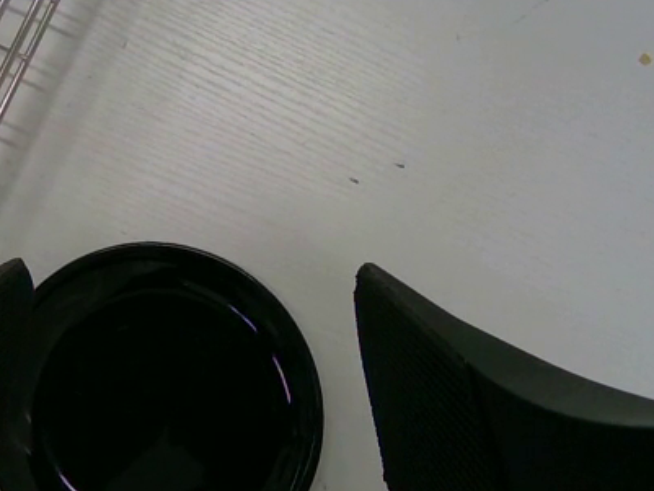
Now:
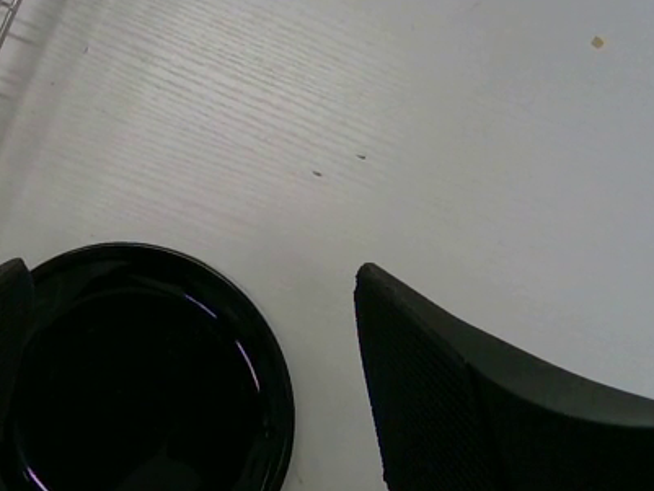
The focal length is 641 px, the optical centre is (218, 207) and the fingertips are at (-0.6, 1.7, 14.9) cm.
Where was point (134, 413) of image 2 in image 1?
[163, 414]
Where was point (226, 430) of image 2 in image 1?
[254, 435]
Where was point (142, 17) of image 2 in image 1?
[182, 13]
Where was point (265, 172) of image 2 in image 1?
[301, 176]
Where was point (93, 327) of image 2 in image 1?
[124, 326]
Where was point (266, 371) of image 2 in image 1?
[297, 377]
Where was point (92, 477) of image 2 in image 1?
[118, 476]
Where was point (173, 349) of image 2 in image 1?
[204, 352]
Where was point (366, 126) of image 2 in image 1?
[405, 134]
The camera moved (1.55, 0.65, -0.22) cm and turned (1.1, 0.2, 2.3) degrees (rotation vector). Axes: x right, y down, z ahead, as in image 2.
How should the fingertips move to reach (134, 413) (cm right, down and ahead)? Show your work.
Match in image 1: (163, 414)
Lens distortion: small
Corrected for the turn = (163, 414) rotated by (-1.1, -0.2, -2.3) degrees = (169, 430)
Shift in x = 169 - 134 = 35 px
Pixels from centre = 169 - 218 = -49 px
Depth = (focal length * move right - pixels from centre * move ahead) / shift = (641 * 1.55 - (-49) * (-0.22)) / 35 = (993.55 - 10.78) / 35 = 982.77 / 35 = 28.1 cm
Right of the camera = (x - centre x) * depth / focal length = (134 - 218) * 28.1 / 641 = -3.7 cm
Down from the camera = (y - centre y) * depth / focal length = (413 - 207) * 28.1 / 641 = 9.0 cm
Offset = (right, down, depth) - fingertips = (-3.7, 9.0, 28.1) - (-0.6, 1.7, 14.9) = (-3.1, 7.3, 13.2) cm
Between the fingers? no
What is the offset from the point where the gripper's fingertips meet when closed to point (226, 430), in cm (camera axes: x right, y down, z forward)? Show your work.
Match in image 1: (254, 435)
Lens distortion: small
Corrected for the turn = (254, 435) rotated by (-1.1, -0.2, -2.3) degrees = (261, 447)
Shift in x = 261 - 226 = 35 px
Pixels from centre = 261 - 218 = 43 px
Depth = (focal length * move right - pixels from centre * move ahead) / shift = (641 * 1.55 - 43 * (-0.22)) / 35 = (993.55 - (-9.46)) / 35 = 1003.01 / 35 = 28.7 cm
Right of the camera = (x - centre x) * depth / focal length = (226 - 218) * 28.7 / 641 = 0.4 cm
Down from the camera = (y - centre y) * depth / focal length = (430 - 207) * 28.7 / 641 = 10.0 cm
Offset = (right, down, depth) - fingertips = (0.4, 10.0, 28.7) - (-0.6, 1.7, 14.9) = (1.0, 8.3, 13.8) cm
Between the fingers? no
